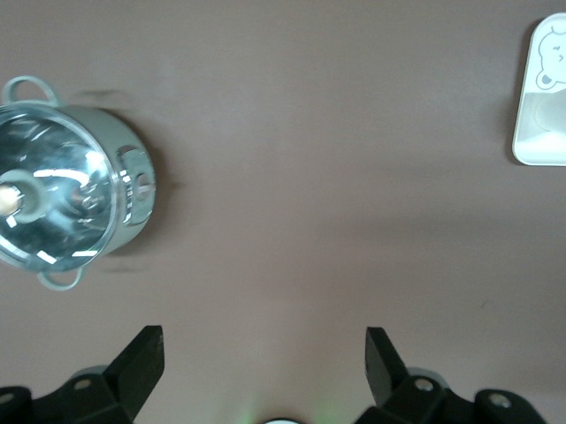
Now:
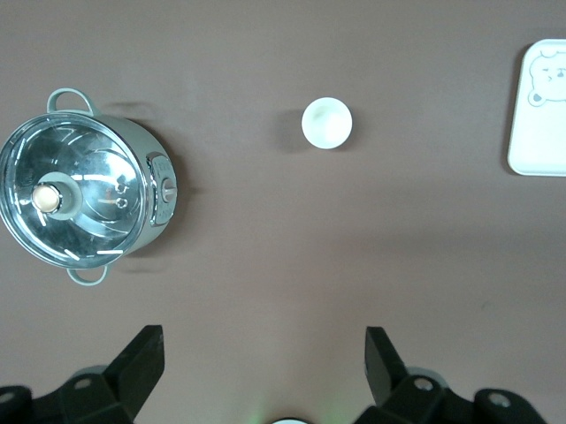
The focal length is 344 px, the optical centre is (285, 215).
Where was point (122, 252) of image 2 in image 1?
[95, 254]
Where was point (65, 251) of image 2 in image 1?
[37, 253]
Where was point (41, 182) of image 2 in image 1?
[1, 181]
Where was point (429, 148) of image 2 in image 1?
[427, 137]
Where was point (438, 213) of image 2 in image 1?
[436, 206]
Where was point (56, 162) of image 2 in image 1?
[22, 158]
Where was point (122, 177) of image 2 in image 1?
[96, 173]
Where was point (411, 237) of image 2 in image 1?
[408, 232]
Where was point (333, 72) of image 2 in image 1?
[322, 55]
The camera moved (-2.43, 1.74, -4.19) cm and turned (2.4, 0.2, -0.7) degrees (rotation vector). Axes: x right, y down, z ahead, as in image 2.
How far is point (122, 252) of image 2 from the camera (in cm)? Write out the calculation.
Match in image 1: (95, 254)
Lens distortion: small
Corrected for the turn = (95, 254) rotated by (-2.4, -0.2, 0.7) degrees = (92, 266)
Disparity in x = 92 - 122 = -30 px
Pixels from centre = 92 - 285 = -193 px
Depth = (focal length · move right - pixels from centre · move ahead) / disparity = (344 · (-2.43) - (-193) · (-4.19)) / (-30) = (-835.92 - 808.67) / (-30) = -1644.59 / (-30) = 54.8 cm
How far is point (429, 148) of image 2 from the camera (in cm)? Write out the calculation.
Match in image 1: (427, 137)
Lens distortion: small
Corrected for the turn = (427, 137) rotated by (-2.4, -0.2, 0.7) degrees = (425, 154)
Disparity in y = 154 - 148 = 6 px, too small to triangulate
Depth ≈ 60.9 cm
